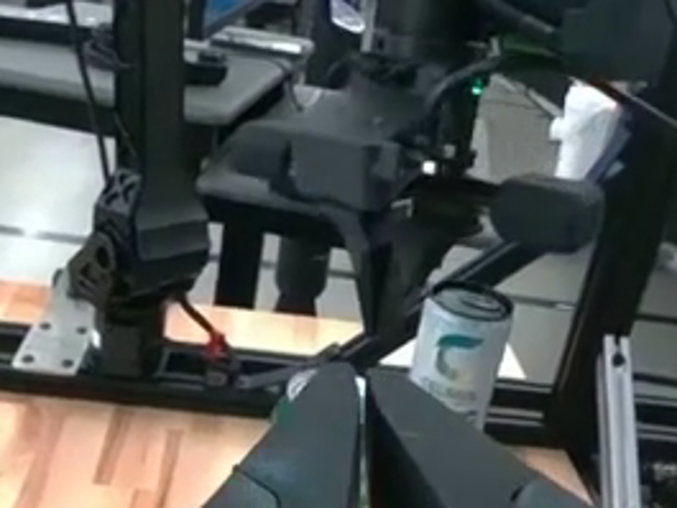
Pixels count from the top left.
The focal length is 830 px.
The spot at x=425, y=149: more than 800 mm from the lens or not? no
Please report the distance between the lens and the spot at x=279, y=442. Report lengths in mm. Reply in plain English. The camera is separated from the spot at x=279, y=442 by 80 mm.
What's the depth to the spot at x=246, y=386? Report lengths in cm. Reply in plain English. From where the picture was taken, the spot at x=246, y=386 is about 64.5 cm away.
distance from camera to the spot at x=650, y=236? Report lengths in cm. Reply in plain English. Relative to the camera, the spot at x=650, y=236 sits at a depth of 61.4 cm.
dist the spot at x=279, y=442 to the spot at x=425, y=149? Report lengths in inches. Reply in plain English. The spot at x=425, y=149 lies at a distance from the spot at x=279, y=442 of about 11.7 in.
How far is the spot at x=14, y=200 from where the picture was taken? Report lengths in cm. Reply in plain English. Measured from the camera, the spot at x=14, y=200 is 306.3 cm away.
